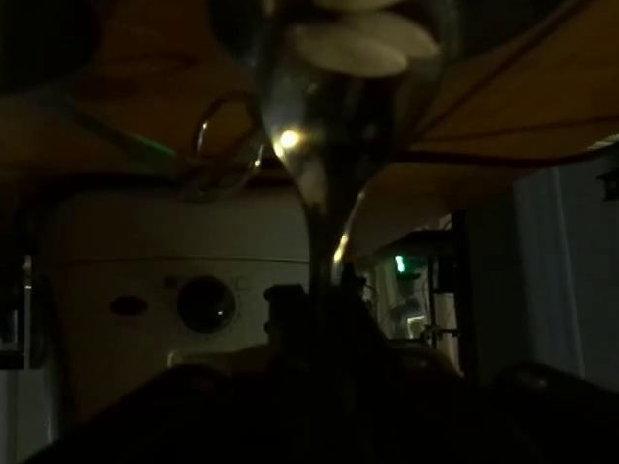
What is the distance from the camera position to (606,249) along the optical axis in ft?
7.037

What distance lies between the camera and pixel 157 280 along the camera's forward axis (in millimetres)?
312

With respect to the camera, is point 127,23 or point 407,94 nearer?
point 407,94

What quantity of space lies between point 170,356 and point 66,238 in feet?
0.243

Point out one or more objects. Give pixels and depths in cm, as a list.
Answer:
- toaster [136, 243]: 31.3 cm
- spoon [342, 110]: 13.9 cm

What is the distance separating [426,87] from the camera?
0.461 ft

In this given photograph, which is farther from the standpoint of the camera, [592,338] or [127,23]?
[592,338]

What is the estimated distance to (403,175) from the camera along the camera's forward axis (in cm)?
33.7

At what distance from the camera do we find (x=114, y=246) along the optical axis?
0.313 meters

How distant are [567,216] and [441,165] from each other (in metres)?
2.036

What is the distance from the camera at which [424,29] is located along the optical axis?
0.443 ft

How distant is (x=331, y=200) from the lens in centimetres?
14.4

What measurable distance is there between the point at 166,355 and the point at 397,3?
219 millimetres

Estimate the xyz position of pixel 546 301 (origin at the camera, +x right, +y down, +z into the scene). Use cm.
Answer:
(68.6, 20.5, 227.3)

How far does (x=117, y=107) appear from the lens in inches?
9.29

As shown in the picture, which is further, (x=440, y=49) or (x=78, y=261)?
(x=78, y=261)

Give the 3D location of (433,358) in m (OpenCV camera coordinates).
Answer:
(0.022, 0.023, 0.136)

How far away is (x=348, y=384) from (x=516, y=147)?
214mm
